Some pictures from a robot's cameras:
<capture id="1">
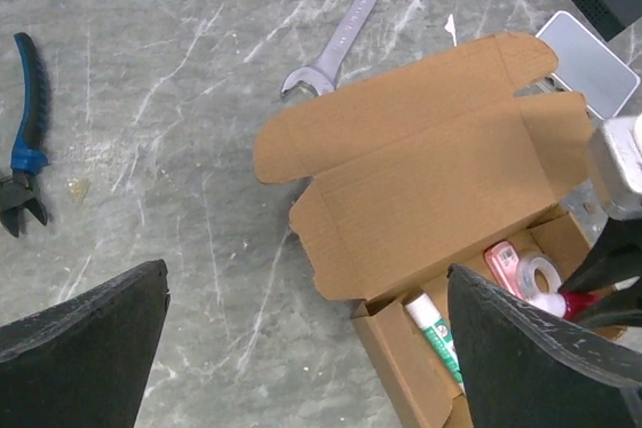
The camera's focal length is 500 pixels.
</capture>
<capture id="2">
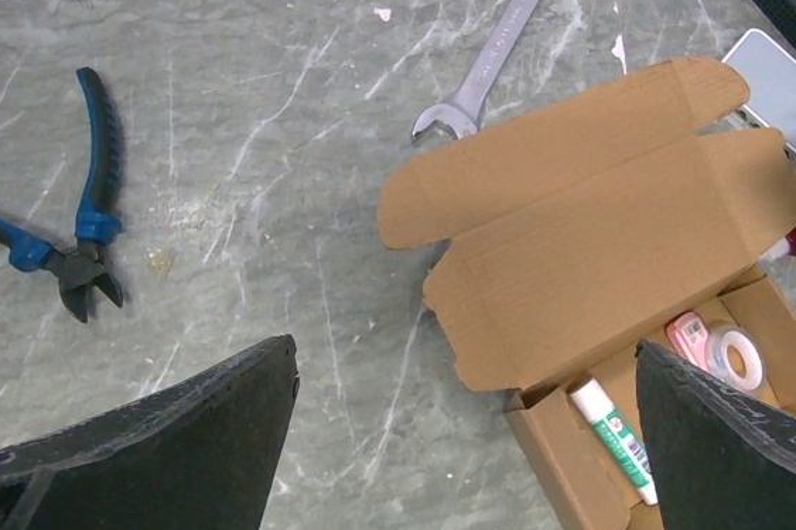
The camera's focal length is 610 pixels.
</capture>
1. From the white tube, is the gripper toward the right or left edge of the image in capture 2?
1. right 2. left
2.
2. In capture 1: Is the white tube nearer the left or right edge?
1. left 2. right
2.
